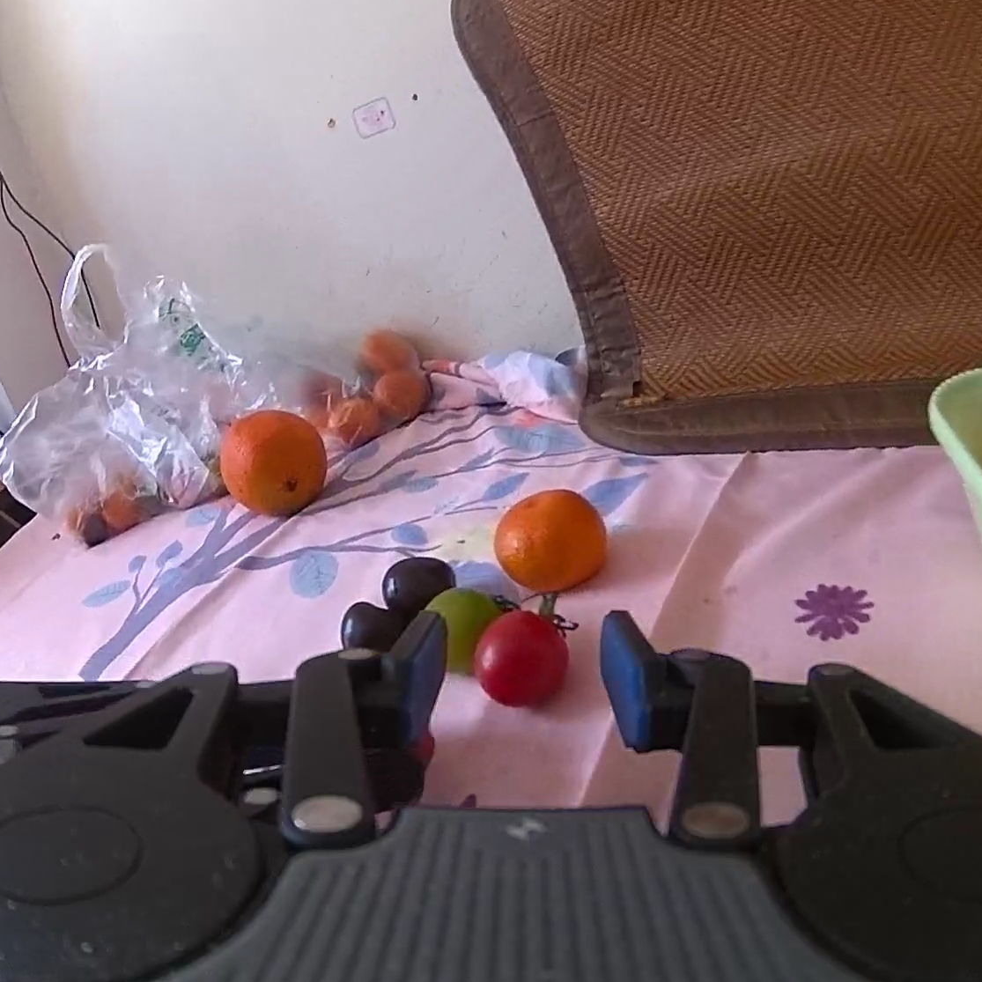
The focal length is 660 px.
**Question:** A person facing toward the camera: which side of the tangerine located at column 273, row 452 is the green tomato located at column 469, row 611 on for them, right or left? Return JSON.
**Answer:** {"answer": "left"}

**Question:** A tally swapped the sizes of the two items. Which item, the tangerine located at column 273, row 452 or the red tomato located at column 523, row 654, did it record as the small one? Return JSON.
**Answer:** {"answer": "the tangerine"}

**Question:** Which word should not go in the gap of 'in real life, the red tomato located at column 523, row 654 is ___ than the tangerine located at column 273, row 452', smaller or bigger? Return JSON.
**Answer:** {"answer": "bigger"}

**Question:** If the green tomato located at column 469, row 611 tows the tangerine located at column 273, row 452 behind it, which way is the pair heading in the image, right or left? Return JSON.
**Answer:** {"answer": "right"}

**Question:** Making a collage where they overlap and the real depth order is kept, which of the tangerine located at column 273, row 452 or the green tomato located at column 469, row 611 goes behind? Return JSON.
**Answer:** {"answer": "the tangerine"}

